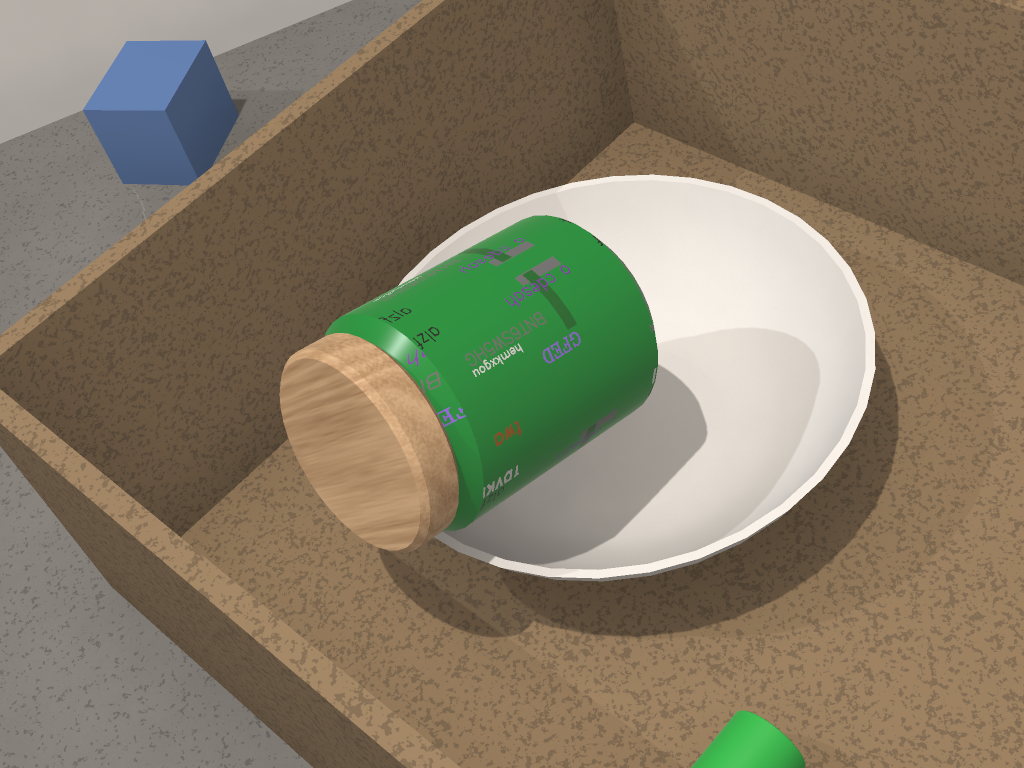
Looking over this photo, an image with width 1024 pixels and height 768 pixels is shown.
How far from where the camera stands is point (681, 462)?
48.2 centimetres

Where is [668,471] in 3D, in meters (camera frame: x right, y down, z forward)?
(0.054, 0.030, 0.481)

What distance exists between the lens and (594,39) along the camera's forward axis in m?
0.562

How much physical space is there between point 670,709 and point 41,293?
34.9 centimetres

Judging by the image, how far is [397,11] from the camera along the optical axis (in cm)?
70.3

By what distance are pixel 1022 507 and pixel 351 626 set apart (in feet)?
0.737

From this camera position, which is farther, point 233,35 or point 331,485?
point 233,35

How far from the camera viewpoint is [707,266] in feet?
1.696

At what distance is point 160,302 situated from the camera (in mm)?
454

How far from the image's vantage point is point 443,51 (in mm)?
501

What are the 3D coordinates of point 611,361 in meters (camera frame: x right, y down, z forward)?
(0.030, -0.007, 0.422)

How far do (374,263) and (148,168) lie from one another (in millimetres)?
176

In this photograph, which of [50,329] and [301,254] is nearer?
[50,329]

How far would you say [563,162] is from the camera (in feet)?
1.913

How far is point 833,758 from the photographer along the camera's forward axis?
409 mm

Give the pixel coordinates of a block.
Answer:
(162, 112)

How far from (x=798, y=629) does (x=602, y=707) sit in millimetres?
66

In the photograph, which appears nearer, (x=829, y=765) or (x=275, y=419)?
(x=829, y=765)
